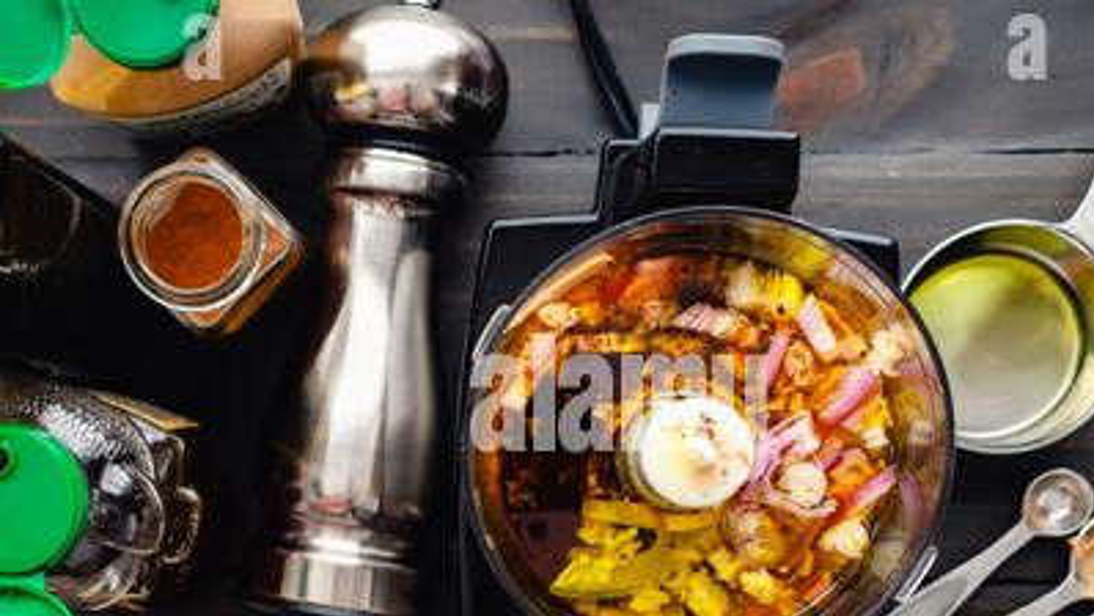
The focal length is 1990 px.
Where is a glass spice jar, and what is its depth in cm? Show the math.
Position in the image: (207, 243)
Opposite edges: (144, 180), (265, 301)
Size in pixels = √((265 − 144)² + (301 − 180)²) = 171 px
Real size ≈ 4.8 cm
Depth = focal length × real size / size in pixels = 1990 × 4.8 / 171 = 55.9 cm
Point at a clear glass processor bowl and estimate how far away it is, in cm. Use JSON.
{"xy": [908, 438], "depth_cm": 53.3}
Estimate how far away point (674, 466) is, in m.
0.50
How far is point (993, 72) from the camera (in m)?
0.60
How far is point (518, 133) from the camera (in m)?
0.60
